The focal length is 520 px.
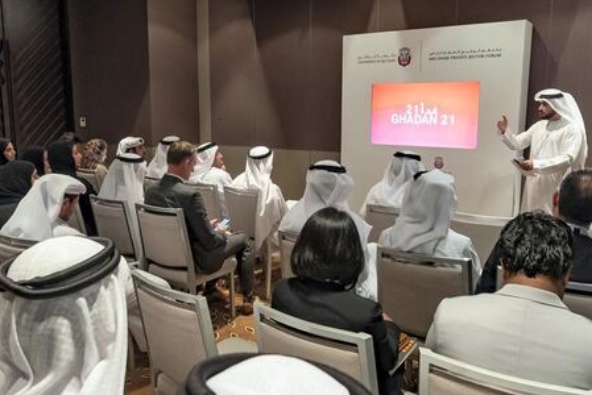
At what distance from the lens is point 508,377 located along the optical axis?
120cm

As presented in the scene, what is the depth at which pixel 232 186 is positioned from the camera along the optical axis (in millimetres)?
4668

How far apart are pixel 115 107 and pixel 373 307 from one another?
680cm

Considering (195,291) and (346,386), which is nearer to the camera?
(346,386)

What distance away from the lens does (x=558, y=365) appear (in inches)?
53.5

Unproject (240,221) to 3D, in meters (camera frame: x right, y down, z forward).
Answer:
(-0.45, 0.20, 4.19)

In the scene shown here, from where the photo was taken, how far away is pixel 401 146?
6.12m

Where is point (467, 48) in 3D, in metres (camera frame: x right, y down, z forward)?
(1.81, -1.58, 5.58)

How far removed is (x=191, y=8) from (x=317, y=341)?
279 inches

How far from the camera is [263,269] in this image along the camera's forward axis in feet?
16.0

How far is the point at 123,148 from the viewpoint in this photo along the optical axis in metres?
6.12

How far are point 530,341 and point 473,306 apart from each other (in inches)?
6.8

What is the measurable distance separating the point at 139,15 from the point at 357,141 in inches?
137

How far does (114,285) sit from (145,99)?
655 centimetres

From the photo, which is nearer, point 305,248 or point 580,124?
point 305,248

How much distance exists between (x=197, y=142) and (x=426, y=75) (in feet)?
12.4

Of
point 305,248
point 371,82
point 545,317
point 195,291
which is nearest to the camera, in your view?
point 545,317

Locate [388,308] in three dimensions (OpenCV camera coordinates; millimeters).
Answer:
(449, 544, 2563)

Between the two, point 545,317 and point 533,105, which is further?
point 533,105

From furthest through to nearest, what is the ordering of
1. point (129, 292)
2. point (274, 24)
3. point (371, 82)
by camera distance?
point (274, 24), point (371, 82), point (129, 292)

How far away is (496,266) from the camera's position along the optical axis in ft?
7.37

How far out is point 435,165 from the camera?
5.83m

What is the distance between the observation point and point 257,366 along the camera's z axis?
58 cm
